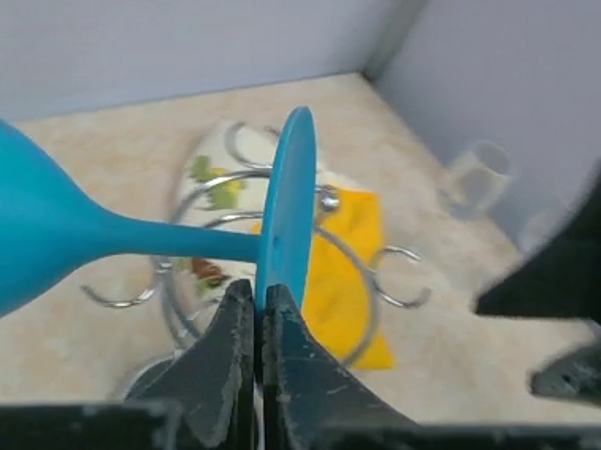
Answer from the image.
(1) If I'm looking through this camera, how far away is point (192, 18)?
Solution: 770 mm
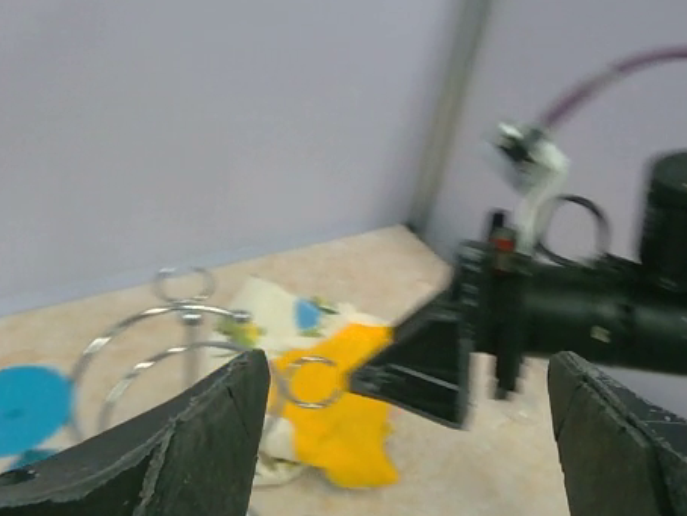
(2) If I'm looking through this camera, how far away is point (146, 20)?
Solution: 695 mm
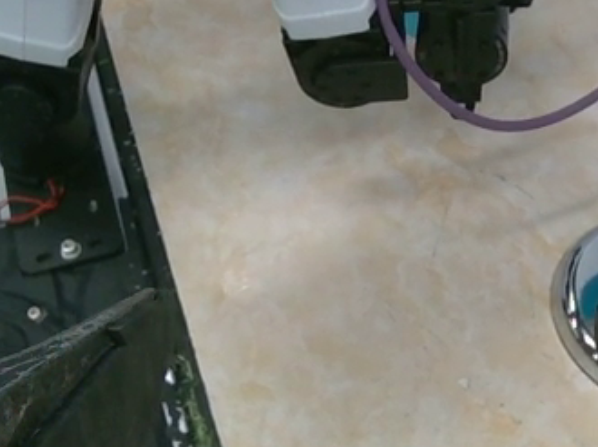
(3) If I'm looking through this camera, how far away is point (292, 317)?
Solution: 506 mm
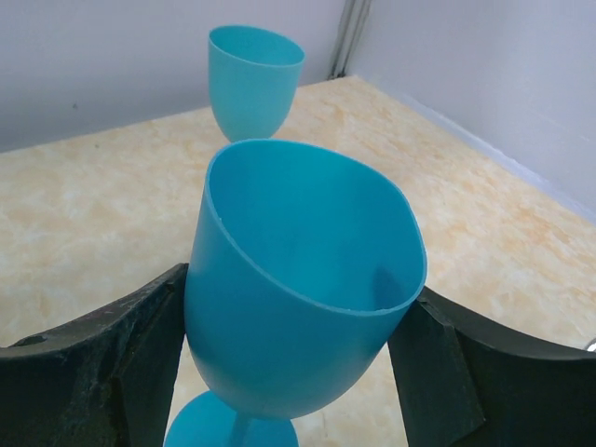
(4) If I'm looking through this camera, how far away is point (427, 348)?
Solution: 103 mm
